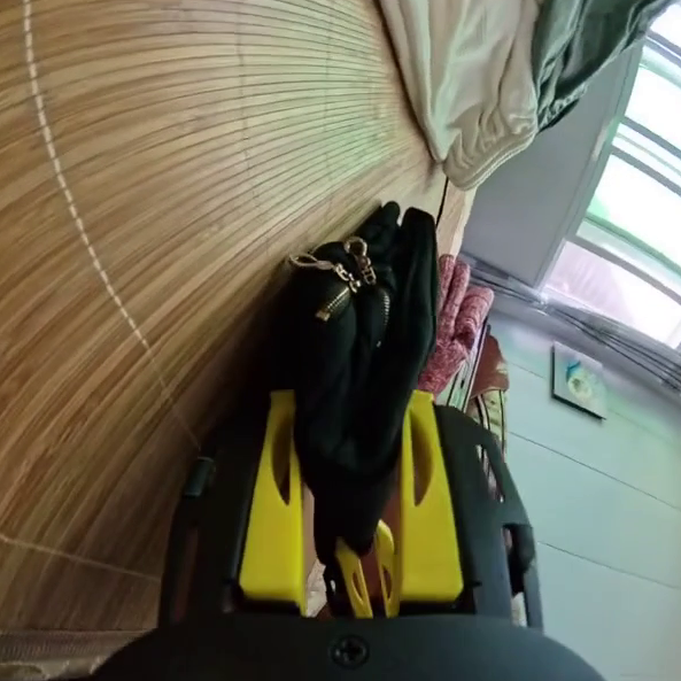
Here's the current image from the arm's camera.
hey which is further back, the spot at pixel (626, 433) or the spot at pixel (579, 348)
The spot at pixel (579, 348)
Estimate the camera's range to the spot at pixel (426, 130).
Around 28.0 cm
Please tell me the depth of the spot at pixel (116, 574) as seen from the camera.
Around 8.3 cm
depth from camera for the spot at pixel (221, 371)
Around 12.9 cm
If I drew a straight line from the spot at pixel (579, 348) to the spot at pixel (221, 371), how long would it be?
Around 277.4 cm
